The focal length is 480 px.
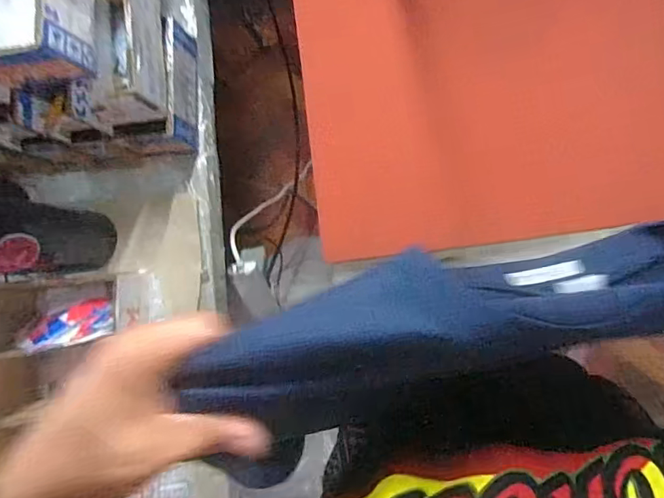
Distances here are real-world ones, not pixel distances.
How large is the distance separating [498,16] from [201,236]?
446mm

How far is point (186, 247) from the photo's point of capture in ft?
2.164

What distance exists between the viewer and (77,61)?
1.551 feet

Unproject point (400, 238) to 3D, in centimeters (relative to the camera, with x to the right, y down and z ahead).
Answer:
(7.2, -1.4, 48.7)

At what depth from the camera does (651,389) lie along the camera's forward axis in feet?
4.040

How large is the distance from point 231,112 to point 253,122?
2.82 inches

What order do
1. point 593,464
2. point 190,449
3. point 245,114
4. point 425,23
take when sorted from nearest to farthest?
1. point 190,449
2. point 593,464
3. point 425,23
4. point 245,114

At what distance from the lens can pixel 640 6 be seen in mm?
425

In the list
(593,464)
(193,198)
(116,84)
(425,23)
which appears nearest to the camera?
(593,464)

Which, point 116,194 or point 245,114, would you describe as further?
point 245,114

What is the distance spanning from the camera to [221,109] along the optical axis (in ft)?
4.872

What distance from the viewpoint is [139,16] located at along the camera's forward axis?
529mm

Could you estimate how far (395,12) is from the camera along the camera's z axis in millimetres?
484

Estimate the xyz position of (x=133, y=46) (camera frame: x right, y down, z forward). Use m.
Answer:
(-0.208, -0.220, 0.521)

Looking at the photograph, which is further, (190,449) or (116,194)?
(116,194)

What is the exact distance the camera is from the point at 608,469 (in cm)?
28.7

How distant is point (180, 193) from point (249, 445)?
1.500ft

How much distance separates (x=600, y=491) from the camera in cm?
26.7

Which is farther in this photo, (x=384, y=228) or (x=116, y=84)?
(x=116, y=84)

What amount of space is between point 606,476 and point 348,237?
0.938ft

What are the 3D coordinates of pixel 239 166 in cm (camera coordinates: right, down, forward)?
(-27.7, -26.8, 152.6)

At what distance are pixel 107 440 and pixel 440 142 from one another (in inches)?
14.57

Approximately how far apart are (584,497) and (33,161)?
0.714 m
